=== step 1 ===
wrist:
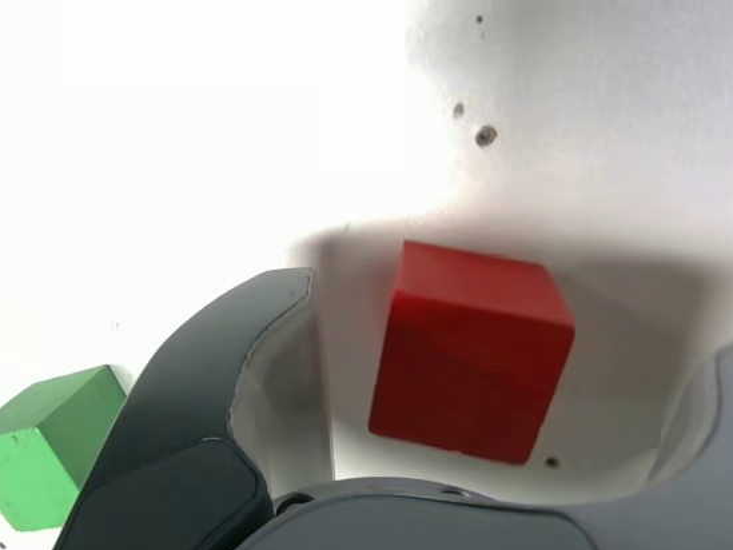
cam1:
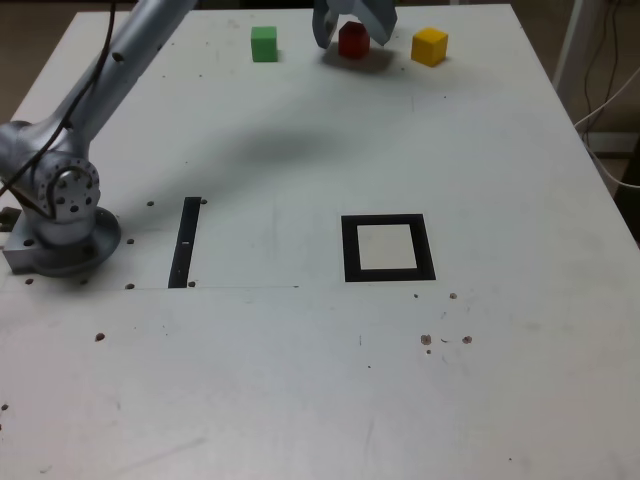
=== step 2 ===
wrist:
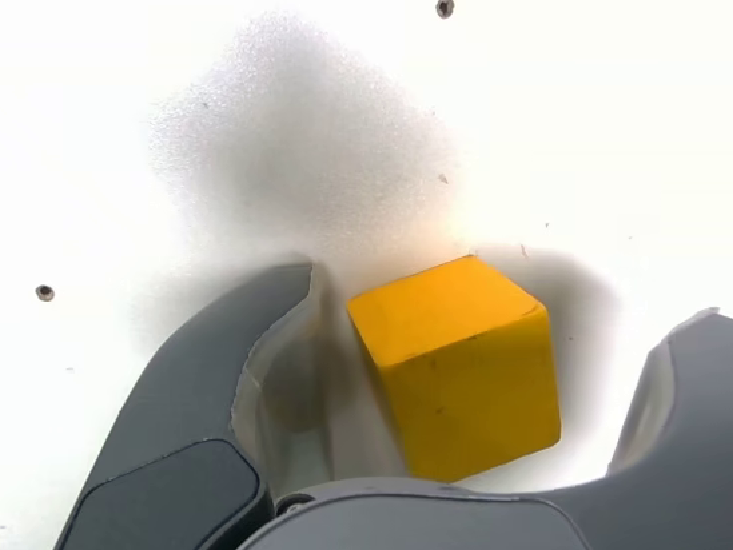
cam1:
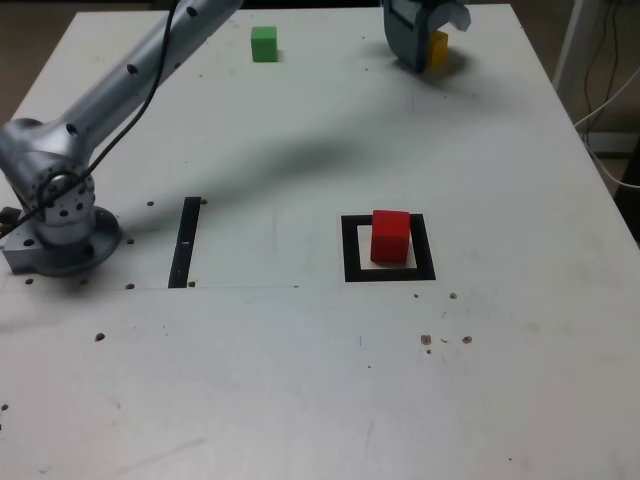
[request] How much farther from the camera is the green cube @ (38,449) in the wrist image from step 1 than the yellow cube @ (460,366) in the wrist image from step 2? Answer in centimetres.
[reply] 4.6
